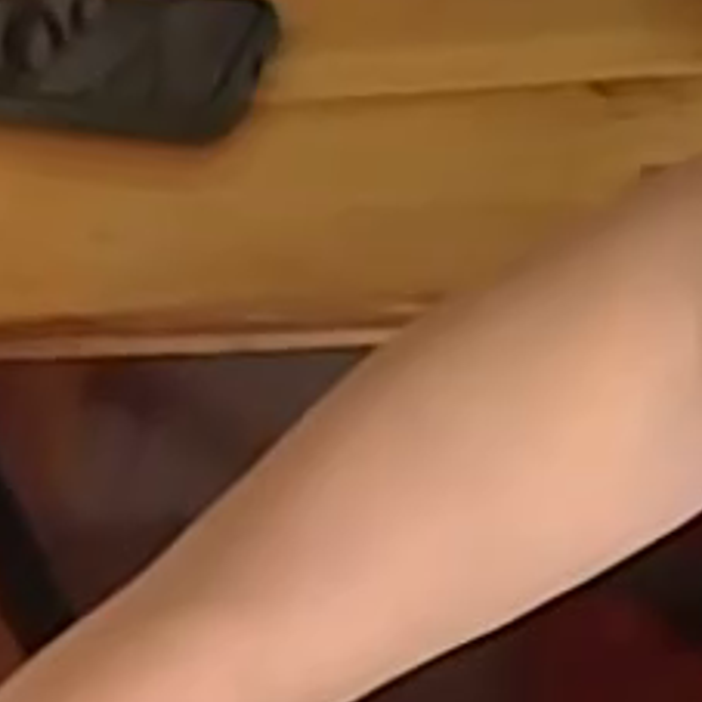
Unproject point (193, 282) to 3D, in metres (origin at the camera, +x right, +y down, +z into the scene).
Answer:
(-0.052, -0.023, 0.605)

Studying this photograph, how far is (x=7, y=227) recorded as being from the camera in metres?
0.639

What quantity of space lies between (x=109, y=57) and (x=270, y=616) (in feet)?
1.664

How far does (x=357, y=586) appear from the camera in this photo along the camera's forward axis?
39.5 centimetres

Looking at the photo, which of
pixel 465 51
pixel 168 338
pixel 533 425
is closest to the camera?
pixel 533 425

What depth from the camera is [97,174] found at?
65.3 centimetres

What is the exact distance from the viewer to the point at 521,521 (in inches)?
16.33

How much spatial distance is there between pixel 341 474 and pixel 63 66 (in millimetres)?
507

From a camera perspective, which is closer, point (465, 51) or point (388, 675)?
point (388, 675)

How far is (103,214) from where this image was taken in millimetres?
636

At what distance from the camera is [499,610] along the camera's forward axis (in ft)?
1.405

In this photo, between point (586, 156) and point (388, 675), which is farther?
point (586, 156)

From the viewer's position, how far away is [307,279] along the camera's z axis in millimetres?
599

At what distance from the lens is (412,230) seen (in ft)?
2.005

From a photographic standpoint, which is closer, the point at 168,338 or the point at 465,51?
the point at 168,338

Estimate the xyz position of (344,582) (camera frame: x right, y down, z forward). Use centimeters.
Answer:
(-0.1, 5.0, 39.2)

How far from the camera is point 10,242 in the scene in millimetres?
632

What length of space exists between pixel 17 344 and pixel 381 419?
0.842 ft

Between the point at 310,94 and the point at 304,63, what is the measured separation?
0.059ft

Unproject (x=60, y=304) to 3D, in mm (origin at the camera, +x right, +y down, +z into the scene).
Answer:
(-96, -15, 610)

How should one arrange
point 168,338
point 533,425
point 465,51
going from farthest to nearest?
point 465,51 > point 168,338 > point 533,425

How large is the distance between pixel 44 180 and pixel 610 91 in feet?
0.668

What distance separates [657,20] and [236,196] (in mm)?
171
